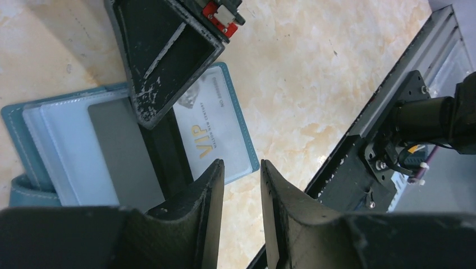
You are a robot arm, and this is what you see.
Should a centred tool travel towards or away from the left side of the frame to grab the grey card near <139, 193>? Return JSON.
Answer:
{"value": "towards"}
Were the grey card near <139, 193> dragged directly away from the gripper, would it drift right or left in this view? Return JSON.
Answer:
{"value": "left"}
